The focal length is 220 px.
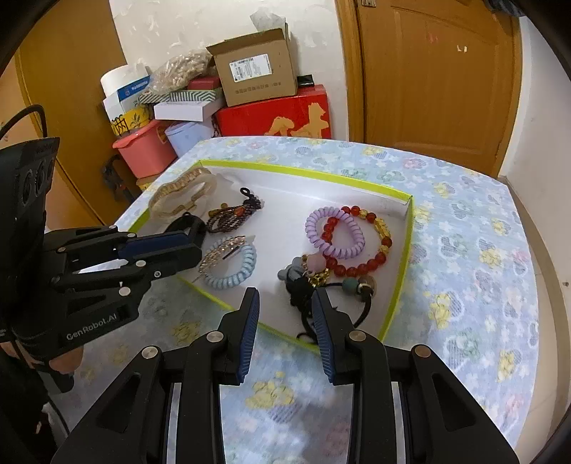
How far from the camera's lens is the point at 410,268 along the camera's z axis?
0.535 feet

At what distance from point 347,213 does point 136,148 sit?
823 mm

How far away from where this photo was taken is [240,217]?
0.725 feet

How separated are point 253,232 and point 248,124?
626mm

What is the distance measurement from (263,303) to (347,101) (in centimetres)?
86.5

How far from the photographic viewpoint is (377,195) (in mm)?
190

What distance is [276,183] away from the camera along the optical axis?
0.25m

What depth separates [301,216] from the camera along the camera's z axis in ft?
0.72

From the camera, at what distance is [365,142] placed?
836 millimetres

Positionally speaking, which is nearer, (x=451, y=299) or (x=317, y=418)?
(x=317, y=418)

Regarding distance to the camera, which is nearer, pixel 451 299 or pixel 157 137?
pixel 451 299

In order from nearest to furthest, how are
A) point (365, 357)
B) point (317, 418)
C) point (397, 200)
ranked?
point (365, 357)
point (317, 418)
point (397, 200)

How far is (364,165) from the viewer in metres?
0.26

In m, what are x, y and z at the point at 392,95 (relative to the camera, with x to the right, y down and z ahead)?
(0.416, -0.554, 0.631)

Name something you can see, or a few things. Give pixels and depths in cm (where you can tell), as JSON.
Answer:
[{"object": "purple coil tie", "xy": [333, 234]}, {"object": "rhinestone hair clip", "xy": [221, 255], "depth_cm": 20.4}, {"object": "blue coil hair tie", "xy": [232, 276]}, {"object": "floral tablecloth", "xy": [464, 250], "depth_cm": 15.9}]

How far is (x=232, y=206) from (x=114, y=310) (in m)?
0.19

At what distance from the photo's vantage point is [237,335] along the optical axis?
80 millimetres

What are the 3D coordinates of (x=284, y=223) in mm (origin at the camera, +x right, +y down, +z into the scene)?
(0, -16, 218)
